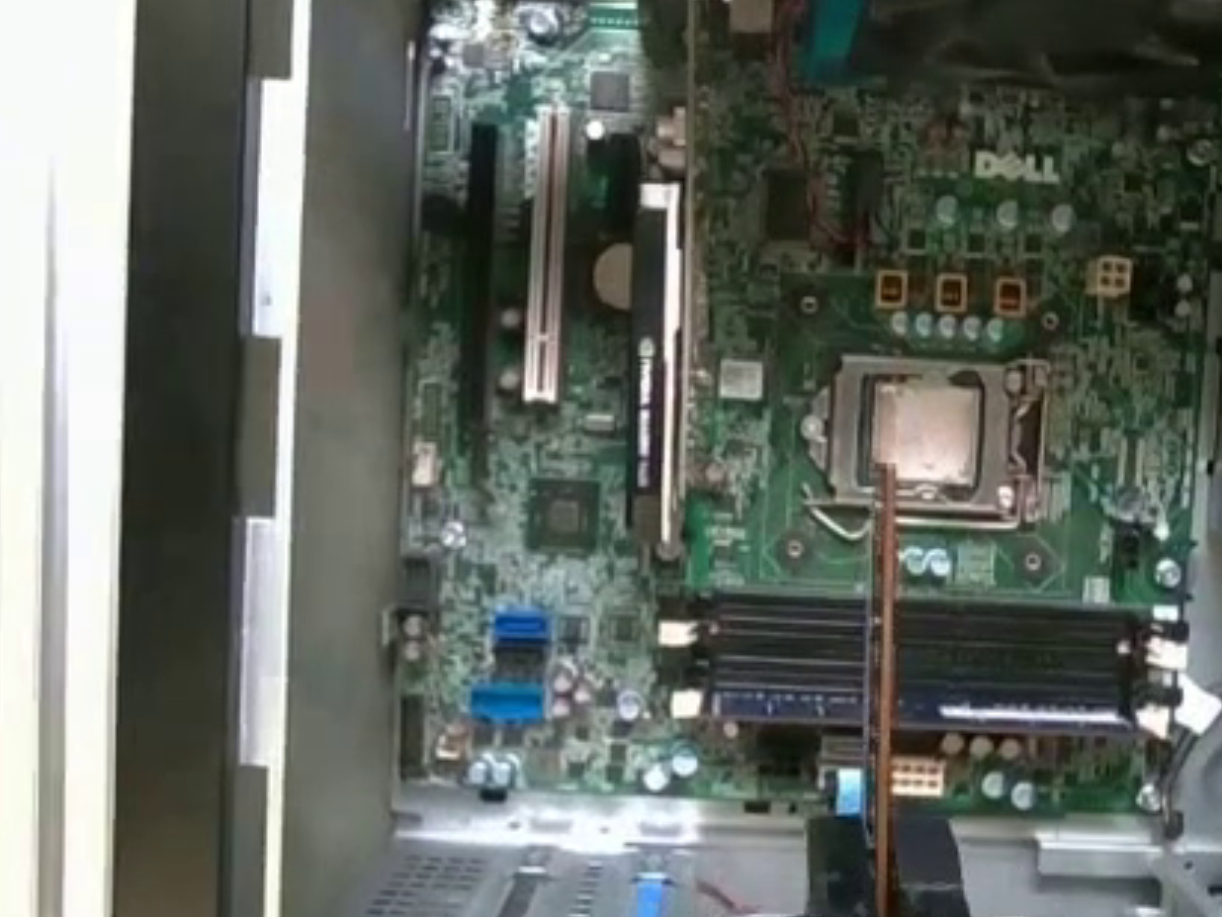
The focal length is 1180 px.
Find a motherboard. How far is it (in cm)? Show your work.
Pixel: (716, 301)
Opposite edges: (406, 390), (1197, 436)
Size in pixels = √((1197 − 406)² + (436 − 390)²) = 792 px
True size ≈ 24.7 cm
Distance = focal length × true size / size in pixels = 1180 × 24.7 / 792 = 36.8 cm
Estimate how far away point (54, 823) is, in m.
0.370
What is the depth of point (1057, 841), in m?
0.384
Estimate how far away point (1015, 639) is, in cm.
36.6
